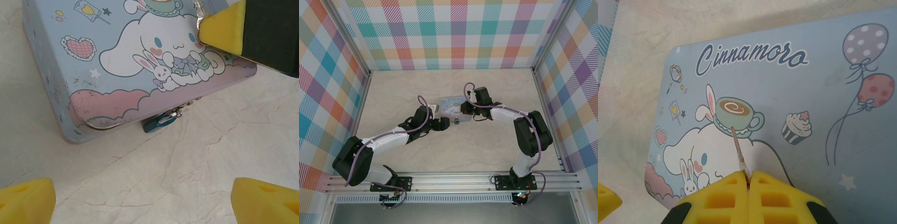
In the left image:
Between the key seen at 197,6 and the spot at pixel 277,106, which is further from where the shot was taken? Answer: the spot at pixel 277,106
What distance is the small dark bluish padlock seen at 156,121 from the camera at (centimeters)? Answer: 20.0 centimeters
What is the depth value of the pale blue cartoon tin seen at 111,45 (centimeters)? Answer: 13.4 centimeters
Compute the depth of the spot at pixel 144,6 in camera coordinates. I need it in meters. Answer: 0.156 meters
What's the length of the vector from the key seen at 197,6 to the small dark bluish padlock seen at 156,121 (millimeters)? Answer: 104 millimeters
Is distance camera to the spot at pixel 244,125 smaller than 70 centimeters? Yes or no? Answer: yes
